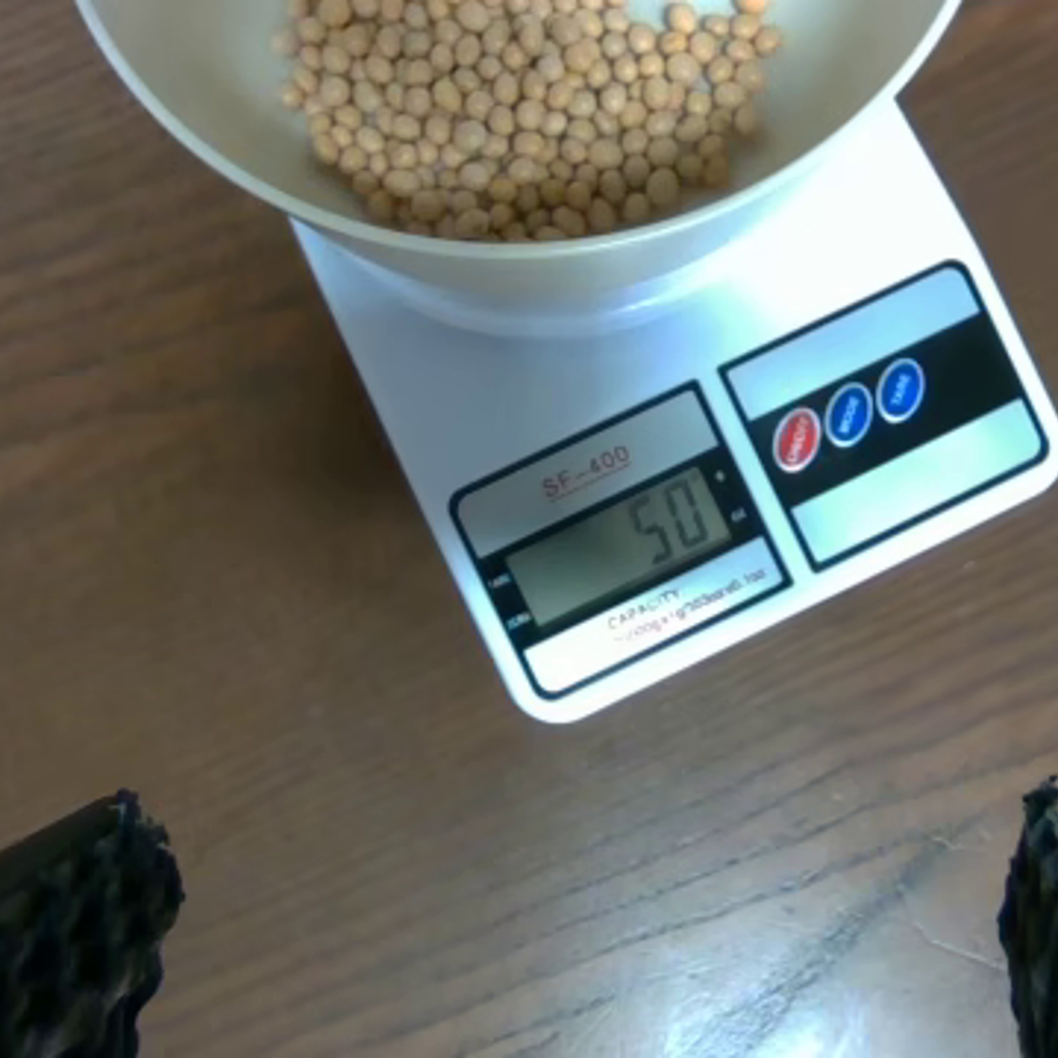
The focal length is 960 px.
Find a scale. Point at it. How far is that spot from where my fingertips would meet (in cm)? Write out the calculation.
Where the fingertips would meet: pixel (584, 868), depth ≈ 9.5 cm
Scale: pixel (689, 451), depth ≈ 23.2 cm
Ahead = object depth - fingertip depth = 23.2 - 9.5 = 13.7 cm
Right of the fingertips ≈ 2.4 cm
Down from the fingertips ≈ -5.3 cm
Straight-line distance = sqrt(ahead^2 + right^2 + down^2) = sqrt(13.7^2 + 2.4^2 + (-5.3)^2) = 14.9 cm
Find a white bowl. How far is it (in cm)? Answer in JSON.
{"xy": [192, 57], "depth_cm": 19.1}
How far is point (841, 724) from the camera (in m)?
0.243
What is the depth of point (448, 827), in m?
0.241
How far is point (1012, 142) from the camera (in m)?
0.263
